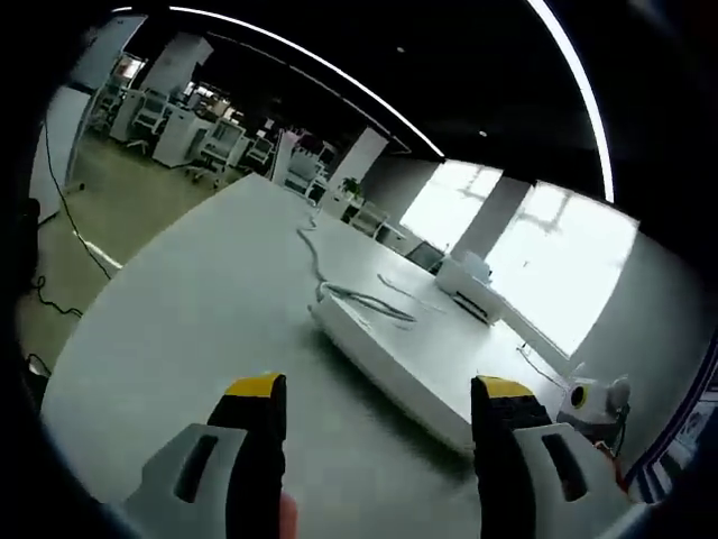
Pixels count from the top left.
Question: Distance of point <522, 127> from the lens? A rough figure will do.
Answer: approximately 2137 mm

Question: Taking the table at <191, 303> as the reference, how far behind it is point <548, 263> in depth? A rough figure will do.
Answer: approximately 2190 mm

